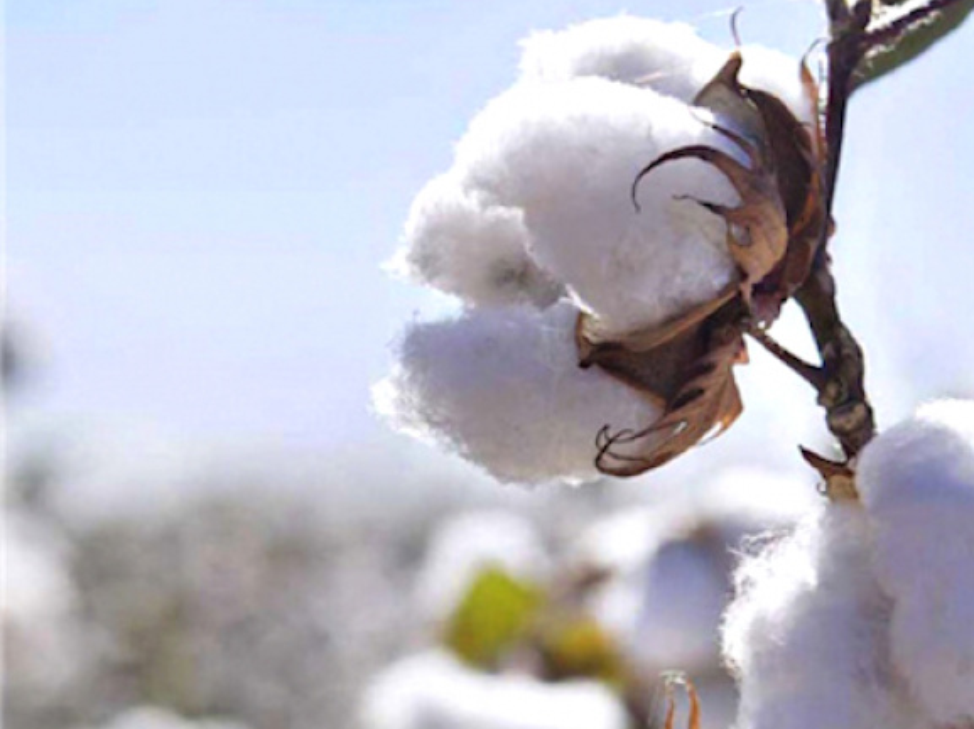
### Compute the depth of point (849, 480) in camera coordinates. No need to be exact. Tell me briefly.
Maybe 46 cm.

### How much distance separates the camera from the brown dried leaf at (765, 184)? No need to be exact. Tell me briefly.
Somewhere near 46 cm.

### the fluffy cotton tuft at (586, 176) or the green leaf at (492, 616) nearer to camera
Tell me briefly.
It's the fluffy cotton tuft.

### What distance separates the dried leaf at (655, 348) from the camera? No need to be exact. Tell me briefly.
About 47 cm from the camera.

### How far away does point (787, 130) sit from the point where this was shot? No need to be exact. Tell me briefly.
It's roughly 47 cm from the lens.

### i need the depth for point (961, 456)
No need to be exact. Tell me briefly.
45 cm from the camera.

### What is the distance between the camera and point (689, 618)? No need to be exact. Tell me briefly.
Around 104 cm.

